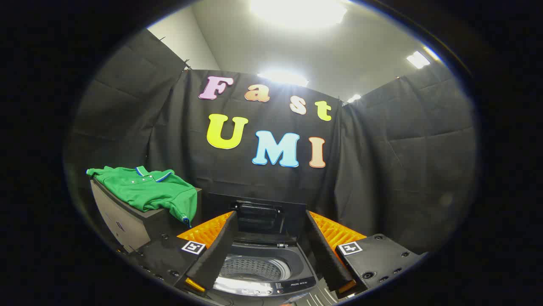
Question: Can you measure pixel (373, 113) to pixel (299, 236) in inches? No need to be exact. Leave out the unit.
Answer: 49

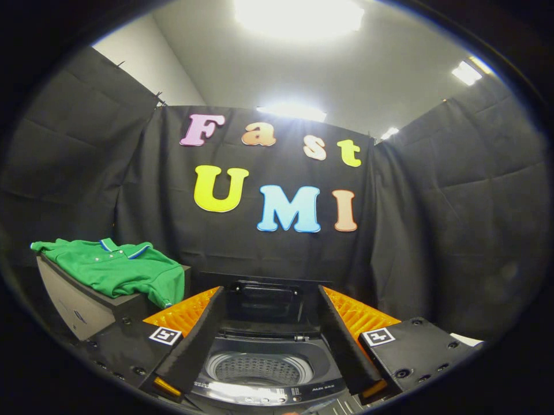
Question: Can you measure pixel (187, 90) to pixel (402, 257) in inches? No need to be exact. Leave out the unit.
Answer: 120

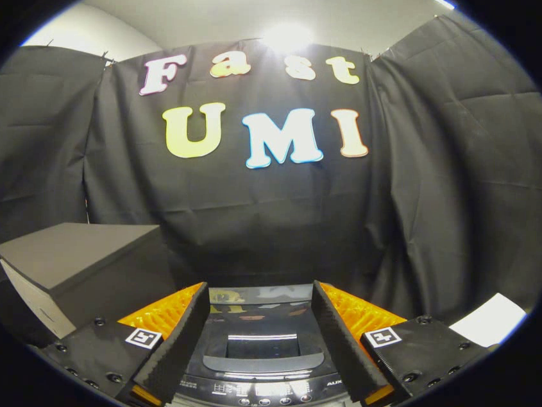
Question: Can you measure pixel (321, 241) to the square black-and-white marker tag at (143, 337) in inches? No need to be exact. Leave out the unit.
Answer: 39

